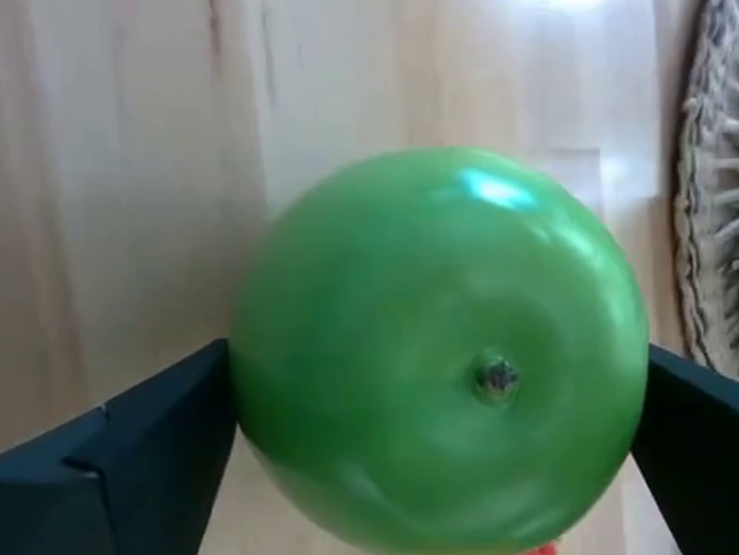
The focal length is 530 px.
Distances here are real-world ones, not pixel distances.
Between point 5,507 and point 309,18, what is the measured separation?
0.403ft

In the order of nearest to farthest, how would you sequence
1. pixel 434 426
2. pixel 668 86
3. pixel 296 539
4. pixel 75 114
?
pixel 434 426
pixel 75 114
pixel 296 539
pixel 668 86

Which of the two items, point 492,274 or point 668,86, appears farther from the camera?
point 668,86

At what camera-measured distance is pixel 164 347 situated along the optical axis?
0.380 ft

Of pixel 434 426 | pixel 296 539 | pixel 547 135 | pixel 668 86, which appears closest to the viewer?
pixel 434 426

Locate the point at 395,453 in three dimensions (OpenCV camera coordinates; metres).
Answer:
(0.004, 0.025, 0.074)

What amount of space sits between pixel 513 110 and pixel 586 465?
123 mm

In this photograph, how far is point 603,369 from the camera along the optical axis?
7.7cm

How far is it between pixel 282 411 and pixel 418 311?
0.026 metres

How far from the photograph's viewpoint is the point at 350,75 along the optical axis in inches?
5.48

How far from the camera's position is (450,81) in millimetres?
156

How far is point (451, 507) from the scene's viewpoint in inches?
2.98

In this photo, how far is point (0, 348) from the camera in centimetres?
10.2

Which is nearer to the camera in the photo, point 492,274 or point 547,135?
point 492,274

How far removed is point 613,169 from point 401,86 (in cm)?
9.6

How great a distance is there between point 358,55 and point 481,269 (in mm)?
90

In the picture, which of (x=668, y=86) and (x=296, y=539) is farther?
(x=668, y=86)

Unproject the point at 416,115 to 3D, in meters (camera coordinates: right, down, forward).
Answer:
(0.013, -0.046, 0.149)

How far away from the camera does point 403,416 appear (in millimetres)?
74

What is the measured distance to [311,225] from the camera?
82 mm

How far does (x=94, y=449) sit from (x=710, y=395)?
0.280ft

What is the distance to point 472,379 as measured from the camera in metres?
0.074

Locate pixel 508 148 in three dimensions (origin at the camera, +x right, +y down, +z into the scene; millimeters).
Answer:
(45, -41, 167)
